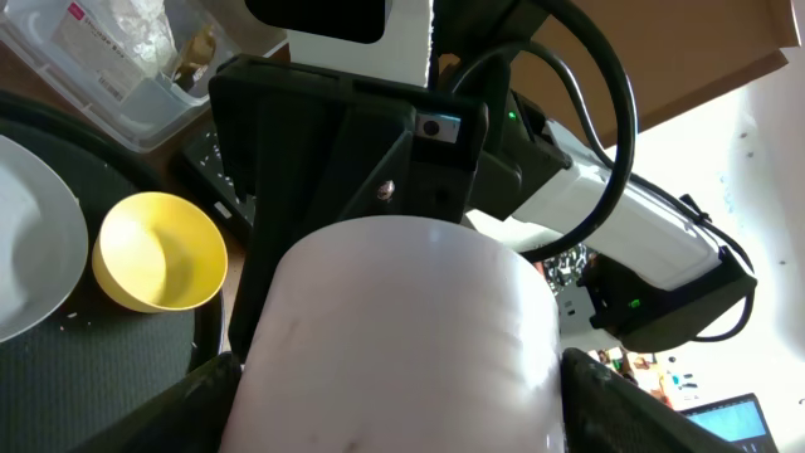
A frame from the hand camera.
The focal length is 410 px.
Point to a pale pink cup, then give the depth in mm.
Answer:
(403, 340), 72 mm
